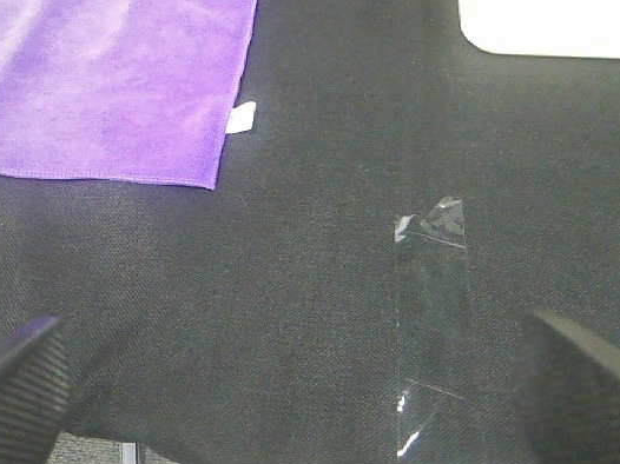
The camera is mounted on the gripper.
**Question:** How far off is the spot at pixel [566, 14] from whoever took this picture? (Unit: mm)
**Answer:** About 484 mm.

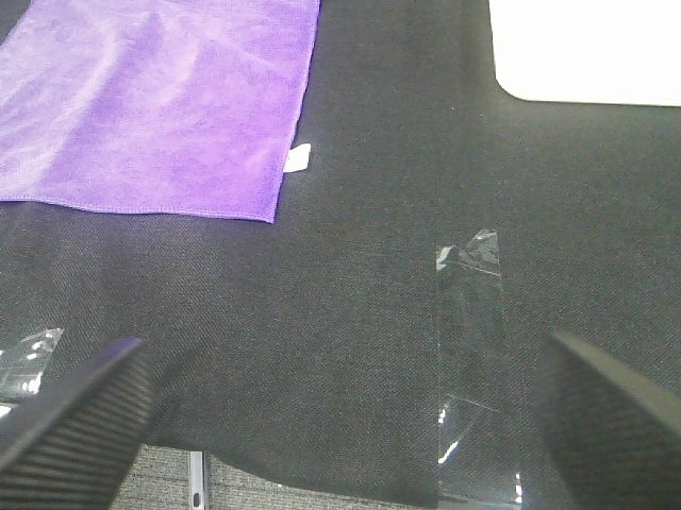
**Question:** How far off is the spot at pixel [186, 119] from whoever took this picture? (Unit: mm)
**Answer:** About 468 mm.

